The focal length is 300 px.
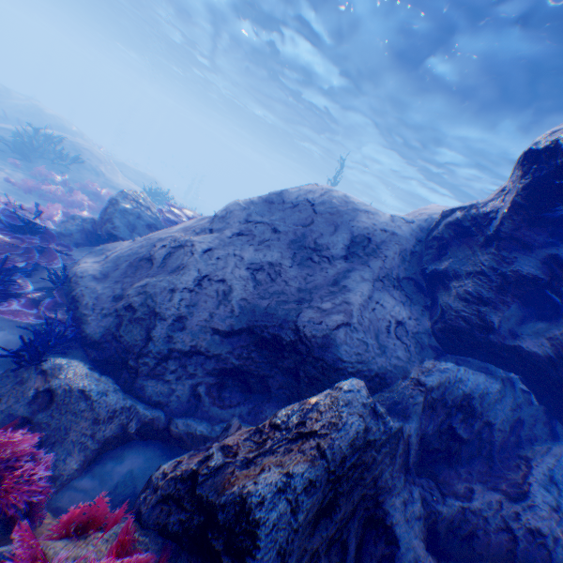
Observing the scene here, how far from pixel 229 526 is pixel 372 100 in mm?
18131

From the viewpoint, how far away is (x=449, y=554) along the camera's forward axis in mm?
3193

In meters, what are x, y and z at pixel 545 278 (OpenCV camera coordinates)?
(3.40, -0.04, 3.83)

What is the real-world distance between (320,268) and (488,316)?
2.40 meters

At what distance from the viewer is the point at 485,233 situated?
4295 mm

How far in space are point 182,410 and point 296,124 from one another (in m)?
27.3

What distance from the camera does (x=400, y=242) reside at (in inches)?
196

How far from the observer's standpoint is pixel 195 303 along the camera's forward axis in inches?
176

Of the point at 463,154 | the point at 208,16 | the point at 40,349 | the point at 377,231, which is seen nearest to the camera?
the point at 40,349

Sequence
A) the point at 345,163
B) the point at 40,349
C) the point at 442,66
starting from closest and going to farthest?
1. the point at 40,349
2. the point at 442,66
3. the point at 345,163

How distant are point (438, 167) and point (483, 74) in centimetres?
903

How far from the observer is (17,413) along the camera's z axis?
11.1 feet

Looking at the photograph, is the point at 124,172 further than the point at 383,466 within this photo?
Yes

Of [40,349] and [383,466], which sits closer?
[383,466]

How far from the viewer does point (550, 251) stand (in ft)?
12.9

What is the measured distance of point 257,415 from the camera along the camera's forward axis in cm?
451

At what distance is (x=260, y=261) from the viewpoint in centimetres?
491

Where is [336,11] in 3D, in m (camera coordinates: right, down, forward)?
(2.04, -10.01, 11.06)

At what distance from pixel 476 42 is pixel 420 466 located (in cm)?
1165

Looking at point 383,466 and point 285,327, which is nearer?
point 383,466

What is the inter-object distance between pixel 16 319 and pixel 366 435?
18.2 feet

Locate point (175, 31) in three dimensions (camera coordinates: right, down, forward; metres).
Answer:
(-7.75, -18.38, 22.02)

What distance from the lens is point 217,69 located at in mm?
24849
